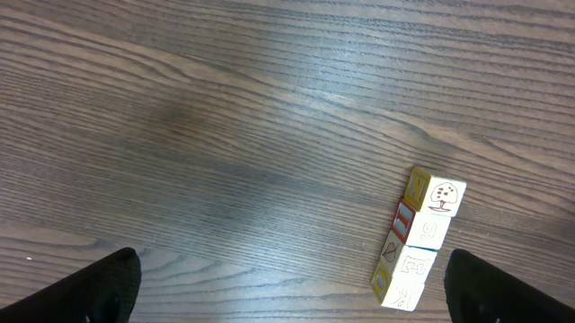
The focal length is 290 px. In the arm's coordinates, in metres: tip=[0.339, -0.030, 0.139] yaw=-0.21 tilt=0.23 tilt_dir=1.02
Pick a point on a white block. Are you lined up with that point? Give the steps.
White block: at (420, 228)
Spot straight below the gripper: (273, 161)
Error right in the image ≈ 0.114 m
Error up in the image ≈ -0.049 m
Image right, in the arm's axes = (cos(yaw), sin(yaw)) = (cos(-0.21), sin(-0.21)) = (0.978, -0.208)
Image up, in the arm's axes = (-sin(yaw), cos(yaw)) = (0.208, 0.978)
Move = error right × image right + error up × image up = 0.114 × (0.978, -0.208) + (-0.049) × (0.208, 0.978) = (0.101, -0.072) m
Target = tip + move = (0.339, -0.030) + (0.101, -0.072) = (0.440, -0.102) m
Distance to move = √(0.101² + (-0.072)²) = 0.124 m
Lined up (within 0.02 m)? 0.124 ≥ 0.02, so no
